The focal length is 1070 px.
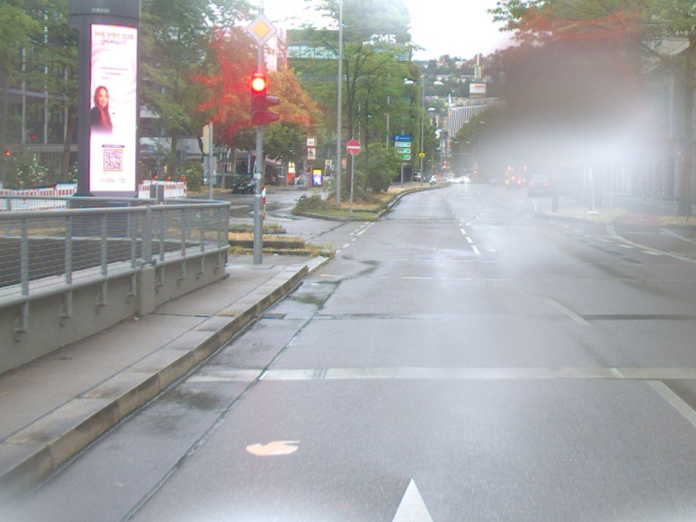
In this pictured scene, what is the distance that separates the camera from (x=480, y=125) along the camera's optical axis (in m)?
47.1

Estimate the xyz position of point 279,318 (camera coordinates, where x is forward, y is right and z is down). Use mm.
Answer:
(12879, -804, 641)

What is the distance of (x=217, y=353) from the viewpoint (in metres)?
10.4

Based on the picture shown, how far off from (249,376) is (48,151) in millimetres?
60508

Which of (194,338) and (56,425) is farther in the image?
(194,338)

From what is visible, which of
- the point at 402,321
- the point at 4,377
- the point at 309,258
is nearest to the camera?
the point at 4,377

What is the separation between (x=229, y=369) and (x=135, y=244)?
2407 millimetres

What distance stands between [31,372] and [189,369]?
1.43m

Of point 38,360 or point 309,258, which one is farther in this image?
point 309,258

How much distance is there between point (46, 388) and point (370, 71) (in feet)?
157

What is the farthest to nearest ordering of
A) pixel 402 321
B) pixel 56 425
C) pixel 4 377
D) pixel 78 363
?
pixel 402 321 > pixel 78 363 > pixel 4 377 > pixel 56 425

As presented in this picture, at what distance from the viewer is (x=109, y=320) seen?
10656mm

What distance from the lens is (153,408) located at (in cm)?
788

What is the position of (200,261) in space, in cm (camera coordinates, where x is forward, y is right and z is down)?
(1455, -194, 0)

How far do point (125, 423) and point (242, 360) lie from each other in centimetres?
244

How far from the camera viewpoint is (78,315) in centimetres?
969

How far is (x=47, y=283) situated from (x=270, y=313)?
4.64 meters

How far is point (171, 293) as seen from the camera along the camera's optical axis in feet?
42.9

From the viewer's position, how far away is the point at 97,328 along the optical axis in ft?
33.6

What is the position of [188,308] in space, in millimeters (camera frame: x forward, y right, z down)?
(12352, -1776, 500)

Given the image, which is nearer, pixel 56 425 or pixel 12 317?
pixel 56 425

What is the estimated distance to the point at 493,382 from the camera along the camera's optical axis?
27.9 feet

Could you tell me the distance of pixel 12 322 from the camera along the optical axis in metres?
8.29
